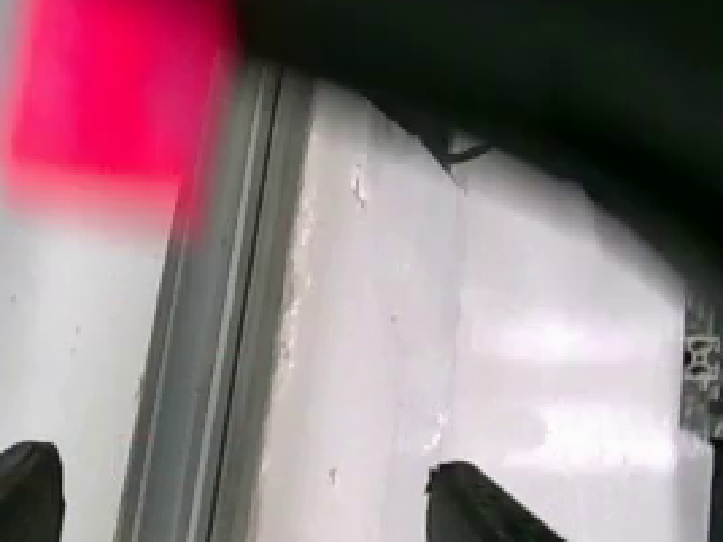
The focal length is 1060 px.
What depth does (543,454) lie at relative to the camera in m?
0.640

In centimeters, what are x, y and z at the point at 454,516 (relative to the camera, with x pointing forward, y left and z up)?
(12.4, -1.1, -2.9)

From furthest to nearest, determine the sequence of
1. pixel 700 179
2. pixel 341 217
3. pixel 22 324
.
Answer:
pixel 341 217
pixel 22 324
pixel 700 179

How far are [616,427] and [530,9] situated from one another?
0.654 metres

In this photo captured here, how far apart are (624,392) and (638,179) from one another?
0.657 m

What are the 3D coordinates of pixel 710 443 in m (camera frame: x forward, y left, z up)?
(0.925, -0.299, -0.150)

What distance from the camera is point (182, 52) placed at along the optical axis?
0.412ft

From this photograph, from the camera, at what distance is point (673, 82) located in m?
0.114

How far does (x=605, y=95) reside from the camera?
0.116 m

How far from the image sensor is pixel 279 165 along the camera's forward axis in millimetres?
446

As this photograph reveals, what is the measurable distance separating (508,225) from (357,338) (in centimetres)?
17.9

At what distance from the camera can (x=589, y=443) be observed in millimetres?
700

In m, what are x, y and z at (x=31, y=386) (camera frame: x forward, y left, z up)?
(0.328, 0.105, -0.037)

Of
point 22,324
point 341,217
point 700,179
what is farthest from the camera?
point 341,217

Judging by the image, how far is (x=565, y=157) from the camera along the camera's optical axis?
12.7cm

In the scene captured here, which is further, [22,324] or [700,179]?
[22,324]

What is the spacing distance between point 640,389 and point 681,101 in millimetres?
695

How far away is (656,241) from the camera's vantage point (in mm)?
133

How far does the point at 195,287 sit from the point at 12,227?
86mm

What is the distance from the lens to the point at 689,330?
876mm

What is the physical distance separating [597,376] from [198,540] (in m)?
0.394
